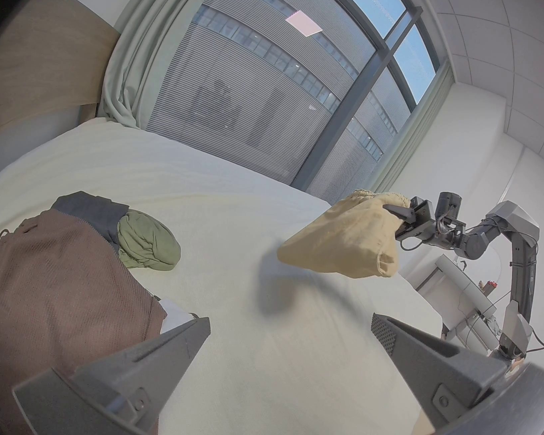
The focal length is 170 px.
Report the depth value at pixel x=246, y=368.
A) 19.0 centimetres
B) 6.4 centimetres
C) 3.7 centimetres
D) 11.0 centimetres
A) 19.0 centimetres
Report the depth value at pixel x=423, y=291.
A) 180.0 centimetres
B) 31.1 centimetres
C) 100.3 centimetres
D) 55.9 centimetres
A) 180.0 centimetres
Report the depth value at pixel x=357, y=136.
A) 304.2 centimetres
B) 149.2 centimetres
B) 149.2 centimetres
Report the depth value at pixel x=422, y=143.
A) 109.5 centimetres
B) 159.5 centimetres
B) 159.5 centimetres
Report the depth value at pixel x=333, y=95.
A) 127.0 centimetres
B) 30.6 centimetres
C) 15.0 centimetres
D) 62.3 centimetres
A) 127.0 centimetres
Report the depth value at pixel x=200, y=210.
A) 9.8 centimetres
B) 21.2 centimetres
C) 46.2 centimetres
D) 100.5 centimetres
C) 46.2 centimetres
